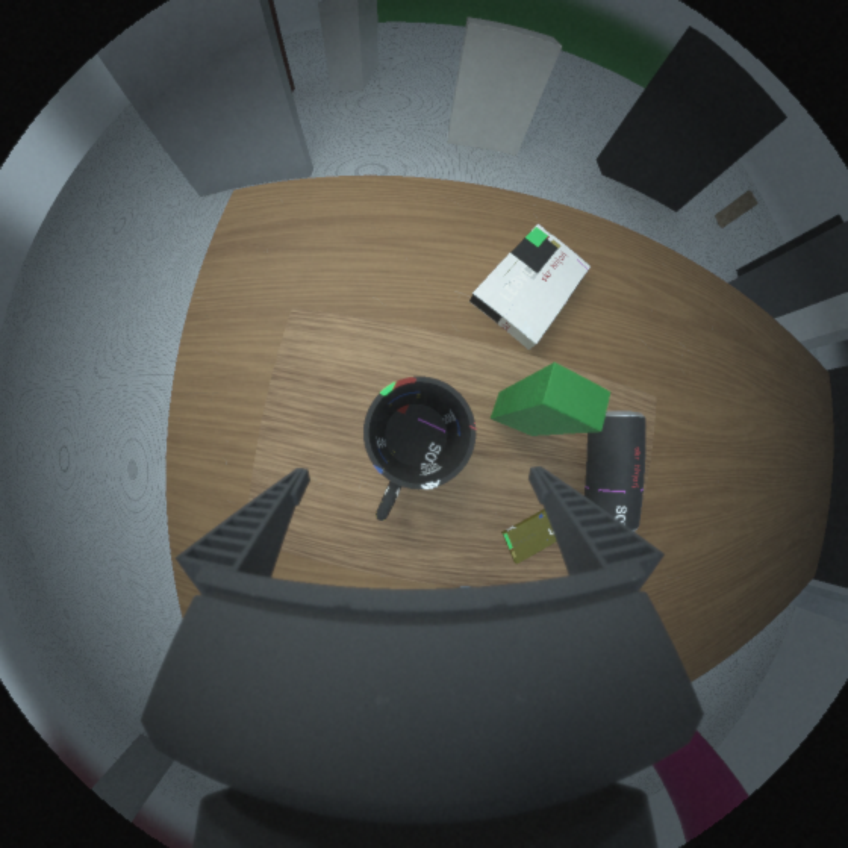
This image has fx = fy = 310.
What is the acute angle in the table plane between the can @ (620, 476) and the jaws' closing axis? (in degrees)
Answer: Approx. 87 degrees
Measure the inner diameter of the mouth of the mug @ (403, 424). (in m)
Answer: Approx. 0.075m
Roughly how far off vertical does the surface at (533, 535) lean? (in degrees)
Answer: Approx. 90 degrees
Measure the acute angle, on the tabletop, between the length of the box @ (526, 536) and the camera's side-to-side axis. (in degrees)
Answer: Approx. 24 degrees
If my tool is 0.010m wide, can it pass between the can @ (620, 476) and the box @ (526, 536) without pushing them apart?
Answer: Yes
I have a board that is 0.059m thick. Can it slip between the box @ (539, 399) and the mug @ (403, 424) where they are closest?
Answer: No
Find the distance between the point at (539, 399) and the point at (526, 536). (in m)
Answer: Approx. 0.171m
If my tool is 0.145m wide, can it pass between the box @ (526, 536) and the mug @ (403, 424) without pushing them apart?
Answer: No
